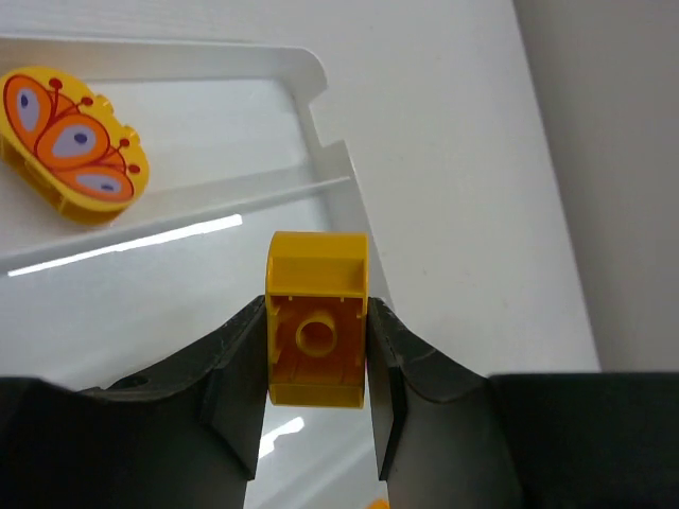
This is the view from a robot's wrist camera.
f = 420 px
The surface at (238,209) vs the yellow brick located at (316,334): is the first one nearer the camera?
no
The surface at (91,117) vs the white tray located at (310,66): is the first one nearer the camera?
yes
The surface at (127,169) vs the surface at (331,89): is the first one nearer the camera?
yes
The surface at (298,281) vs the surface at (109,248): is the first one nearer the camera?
yes
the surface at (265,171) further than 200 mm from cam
yes
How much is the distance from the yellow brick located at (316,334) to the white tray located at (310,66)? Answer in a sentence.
As the crow flies, the yellow brick located at (316,334) to the white tray located at (310,66) is 180 mm.
